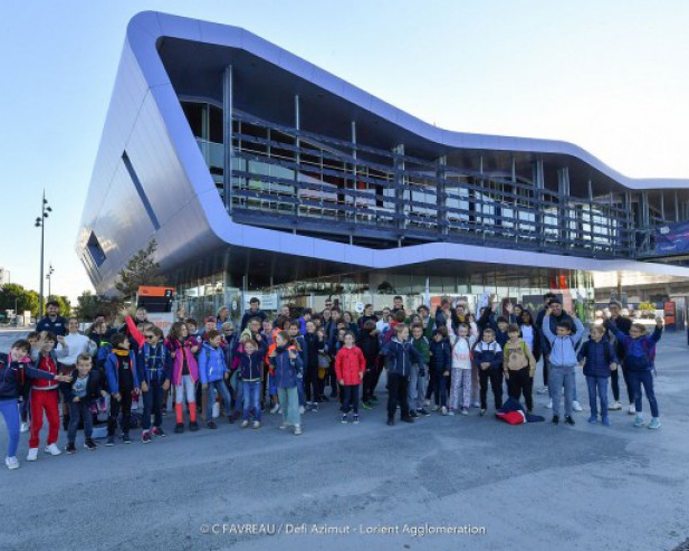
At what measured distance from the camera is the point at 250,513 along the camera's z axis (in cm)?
399

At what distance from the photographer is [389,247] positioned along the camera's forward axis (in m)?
24.9

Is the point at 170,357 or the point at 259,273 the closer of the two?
the point at 170,357

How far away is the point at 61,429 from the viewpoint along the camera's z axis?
23.7ft

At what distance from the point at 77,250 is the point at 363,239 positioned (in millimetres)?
47239

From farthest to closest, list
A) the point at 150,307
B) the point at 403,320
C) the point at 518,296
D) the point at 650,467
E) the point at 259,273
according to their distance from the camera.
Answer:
the point at 518,296, the point at 259,273, the point at 150,307, the point at 403,320, the point at 650,467

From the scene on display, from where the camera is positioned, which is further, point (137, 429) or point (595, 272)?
point (595, 272)

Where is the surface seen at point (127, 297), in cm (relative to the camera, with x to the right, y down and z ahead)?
(-1133, 117, 2328)

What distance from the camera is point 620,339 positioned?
24.8 ft

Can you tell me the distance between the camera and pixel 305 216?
2039cm

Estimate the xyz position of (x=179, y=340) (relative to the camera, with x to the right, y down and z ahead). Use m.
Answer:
(-2.66, 1.04, 7.16)

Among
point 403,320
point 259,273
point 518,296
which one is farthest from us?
point 518,296

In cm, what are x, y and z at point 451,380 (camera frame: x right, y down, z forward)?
(193, 189, 804)

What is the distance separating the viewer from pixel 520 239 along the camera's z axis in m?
29.2

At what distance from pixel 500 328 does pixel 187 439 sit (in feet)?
18.8

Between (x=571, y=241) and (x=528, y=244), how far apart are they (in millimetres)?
3807

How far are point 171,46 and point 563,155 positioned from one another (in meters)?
24.1

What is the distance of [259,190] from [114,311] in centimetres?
891

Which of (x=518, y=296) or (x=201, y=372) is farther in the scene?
(x=518, y=296)

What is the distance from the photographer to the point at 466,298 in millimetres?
22123

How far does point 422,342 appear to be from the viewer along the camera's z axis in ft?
26.2

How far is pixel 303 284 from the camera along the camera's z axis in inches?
992

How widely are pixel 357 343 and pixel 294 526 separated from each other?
538 cm
